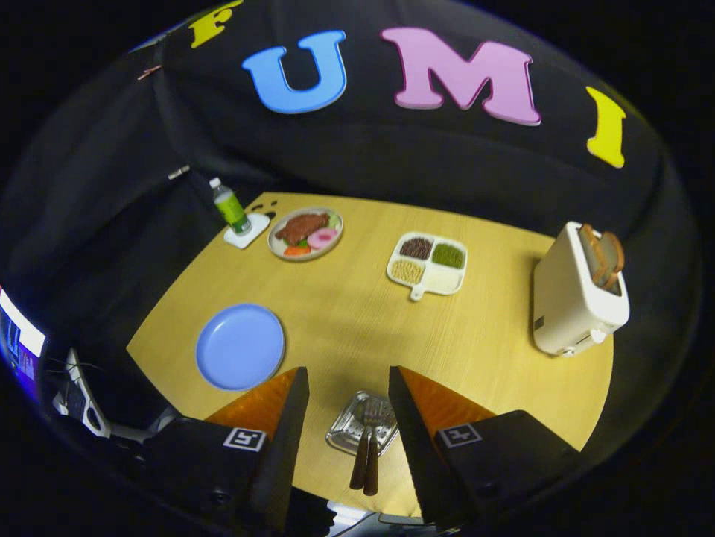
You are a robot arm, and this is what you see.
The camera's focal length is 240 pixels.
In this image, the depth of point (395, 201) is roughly 729 mm.
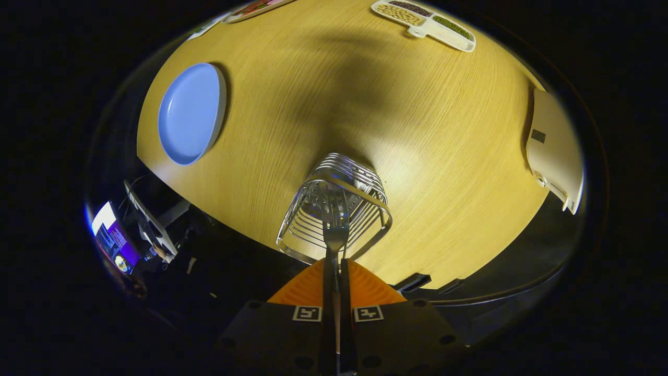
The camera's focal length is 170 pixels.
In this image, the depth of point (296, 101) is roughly 166 mm.
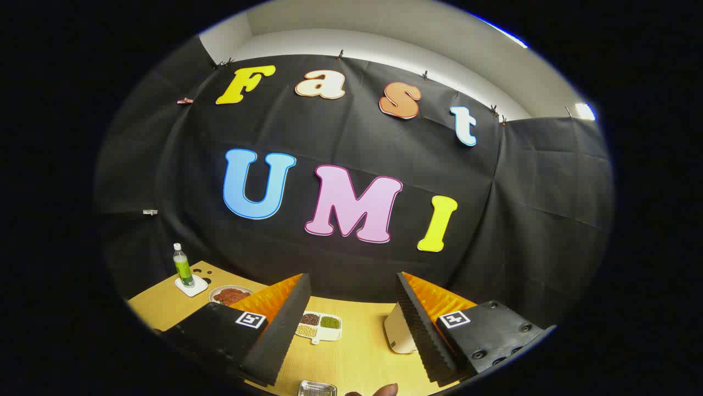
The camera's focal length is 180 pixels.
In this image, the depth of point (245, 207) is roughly 678 mm.
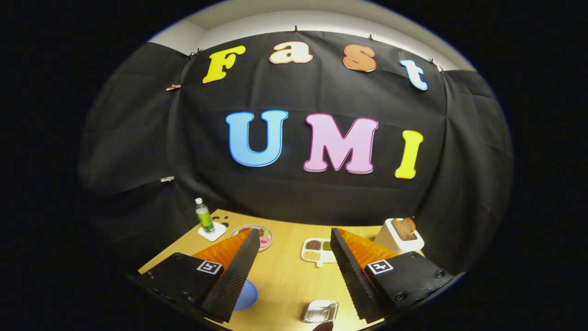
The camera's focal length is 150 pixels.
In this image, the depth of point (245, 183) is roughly 820 mm.
